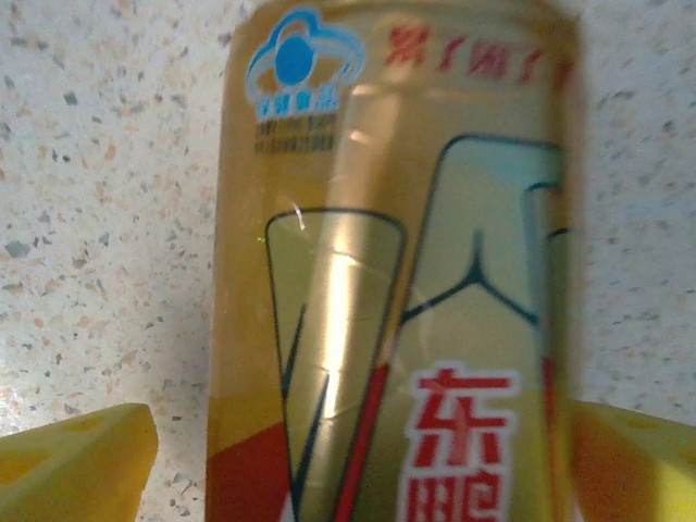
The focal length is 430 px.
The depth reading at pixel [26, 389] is 106mm.
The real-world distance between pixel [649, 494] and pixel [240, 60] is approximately 91mm.
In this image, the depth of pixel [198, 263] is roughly 110mm.
